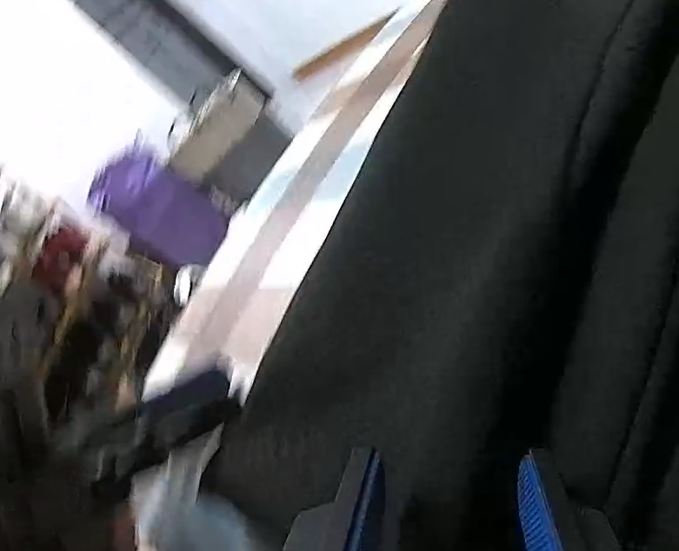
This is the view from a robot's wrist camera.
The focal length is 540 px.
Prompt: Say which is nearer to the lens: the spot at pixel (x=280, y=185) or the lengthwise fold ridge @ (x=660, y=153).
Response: The lengthwise fold ridge @ (x=660, y=153), I think.

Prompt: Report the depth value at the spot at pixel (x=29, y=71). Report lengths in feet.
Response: 5.6 feet.

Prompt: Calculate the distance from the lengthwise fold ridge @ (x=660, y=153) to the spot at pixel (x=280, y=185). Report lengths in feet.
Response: roughly 1.3 feet

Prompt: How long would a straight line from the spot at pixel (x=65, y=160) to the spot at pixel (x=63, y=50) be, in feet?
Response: Close to 1.6 feet.

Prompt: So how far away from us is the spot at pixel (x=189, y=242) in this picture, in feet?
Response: The depth is 5.5 feet.

